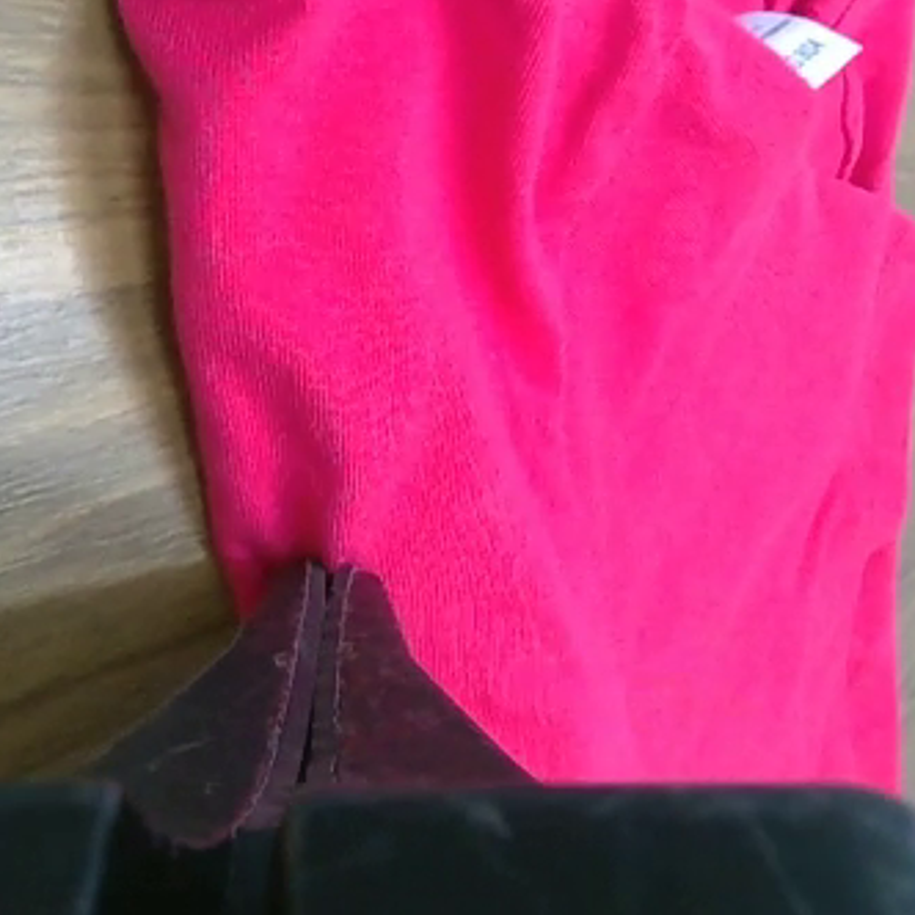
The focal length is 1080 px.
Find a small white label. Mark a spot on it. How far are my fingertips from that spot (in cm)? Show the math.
Where the fingertips would meet: pixel (331, 585), depth ≈ 14.9 cm
Small white label: pixel (811, 50), depth ≈ 22.5 cm
Forward = object depth - fingertip depth = 22.5 - 14.9 = 7.6 cm
Right of the fingertips ≈ 9.8 cm
Down from the fingertips ≈ -10.4 cm
Distance = √(forward² + right² + down²) = √(7.6² + 9.8² + (-10.4)²) = 16.2 cm
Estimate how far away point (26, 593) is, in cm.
12.1
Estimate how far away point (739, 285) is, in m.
0.226
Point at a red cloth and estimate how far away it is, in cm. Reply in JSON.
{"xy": [552, 288], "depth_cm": 16.5}
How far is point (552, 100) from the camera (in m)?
0.151
